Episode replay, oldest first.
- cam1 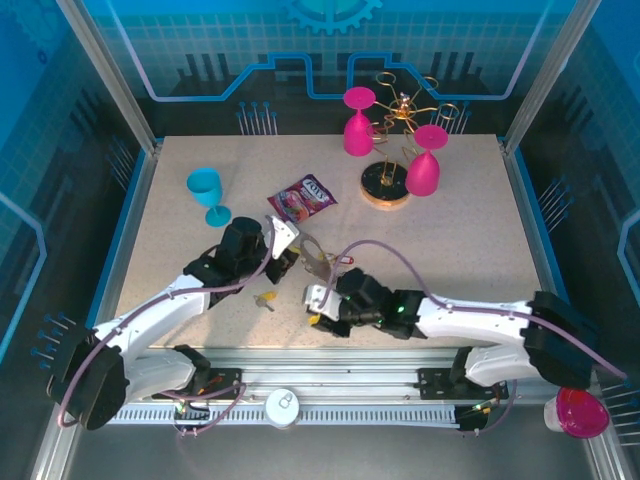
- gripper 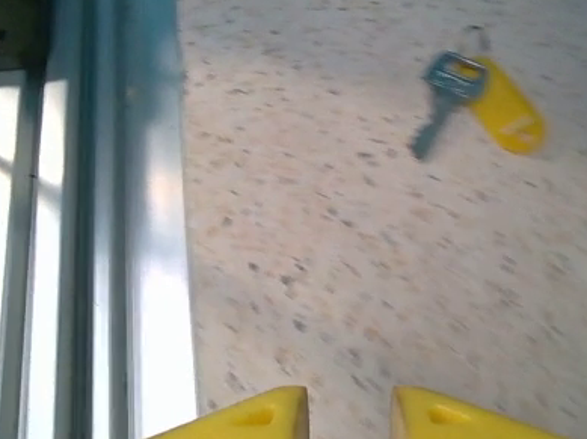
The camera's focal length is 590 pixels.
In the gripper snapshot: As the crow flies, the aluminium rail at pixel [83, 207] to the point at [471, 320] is 147 millimetres.
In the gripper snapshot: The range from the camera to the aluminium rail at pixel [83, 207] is 226 millimetres.
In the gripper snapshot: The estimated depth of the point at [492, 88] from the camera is 237 millimetres.
